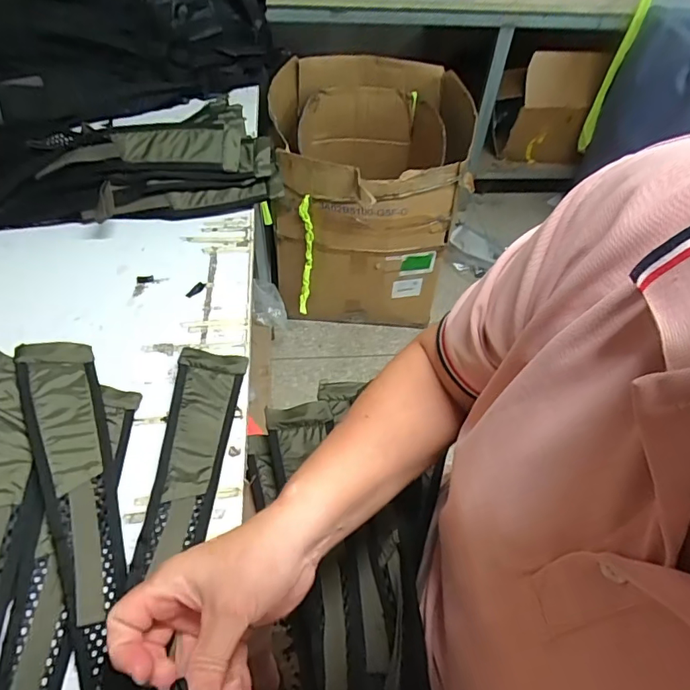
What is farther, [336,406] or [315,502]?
[336,406]

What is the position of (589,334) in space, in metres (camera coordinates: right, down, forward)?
(0.122, -0.005, 0.249)

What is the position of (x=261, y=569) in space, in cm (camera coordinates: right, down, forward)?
(-4.9, 13.4, 29.7)

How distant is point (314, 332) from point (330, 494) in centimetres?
127.3

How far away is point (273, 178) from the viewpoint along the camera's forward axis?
2.548ft

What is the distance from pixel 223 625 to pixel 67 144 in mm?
689

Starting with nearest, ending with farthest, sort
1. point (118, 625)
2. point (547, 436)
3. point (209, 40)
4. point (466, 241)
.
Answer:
point (547, 436), point (118, 625), point (209, 40), point (466, 241)

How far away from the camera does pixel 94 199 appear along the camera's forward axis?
723 mm

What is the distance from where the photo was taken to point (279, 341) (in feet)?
5.10

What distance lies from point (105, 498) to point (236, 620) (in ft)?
0.83

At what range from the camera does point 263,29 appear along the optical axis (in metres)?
1.26

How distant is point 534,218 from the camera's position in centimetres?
204.6

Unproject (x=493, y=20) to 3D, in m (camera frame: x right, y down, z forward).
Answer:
(0.444, -0.968, 1.493)

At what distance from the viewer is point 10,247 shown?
0.67 meters

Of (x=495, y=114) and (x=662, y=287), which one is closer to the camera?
(x=662, y=287)

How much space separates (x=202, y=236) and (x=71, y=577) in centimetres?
47.1

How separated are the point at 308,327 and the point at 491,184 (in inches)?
40.50

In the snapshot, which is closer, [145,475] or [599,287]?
[599,287]

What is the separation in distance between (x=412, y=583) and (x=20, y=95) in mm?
980

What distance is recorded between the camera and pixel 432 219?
1.31 meters

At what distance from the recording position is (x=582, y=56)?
1.66 m

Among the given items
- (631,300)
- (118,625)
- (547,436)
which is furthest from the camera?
(118,625)

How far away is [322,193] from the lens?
124.2cm
